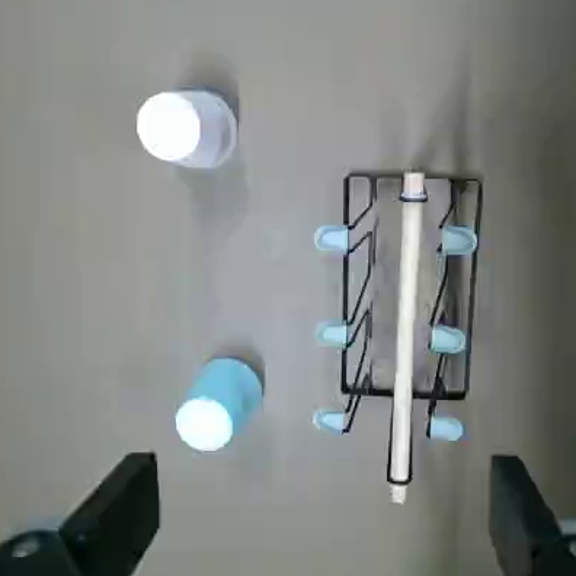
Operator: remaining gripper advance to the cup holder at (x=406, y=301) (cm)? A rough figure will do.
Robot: roughly 25 cm
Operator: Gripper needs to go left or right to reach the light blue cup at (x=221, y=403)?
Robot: left
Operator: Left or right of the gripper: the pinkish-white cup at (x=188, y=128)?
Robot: left
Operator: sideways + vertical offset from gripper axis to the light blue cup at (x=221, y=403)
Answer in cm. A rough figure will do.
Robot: 13 cm left and 11 cm down
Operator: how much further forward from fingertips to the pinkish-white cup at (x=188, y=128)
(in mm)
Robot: roughly 347 mm
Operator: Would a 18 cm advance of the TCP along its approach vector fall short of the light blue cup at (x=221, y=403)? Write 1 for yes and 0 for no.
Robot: 1
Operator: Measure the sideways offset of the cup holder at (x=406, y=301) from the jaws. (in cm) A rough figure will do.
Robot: 4 cm right
